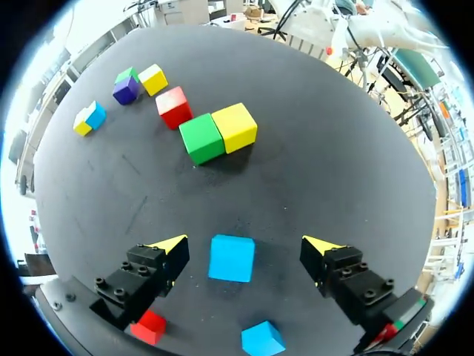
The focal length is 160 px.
width (the yellow cube at (235, 126)) (centimeters) = 3.0
depth reading for the purple cube at (127, 89) (centimeters) = 14.2
